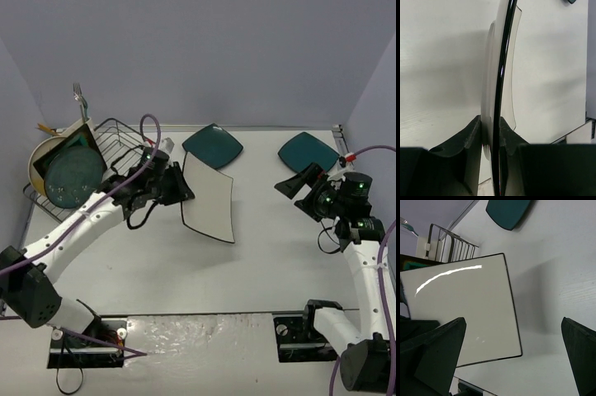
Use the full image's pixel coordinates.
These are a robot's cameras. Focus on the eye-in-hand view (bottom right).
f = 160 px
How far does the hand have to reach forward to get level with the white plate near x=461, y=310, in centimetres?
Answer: 10.9cm
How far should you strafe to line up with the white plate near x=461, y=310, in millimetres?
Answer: left 103mm
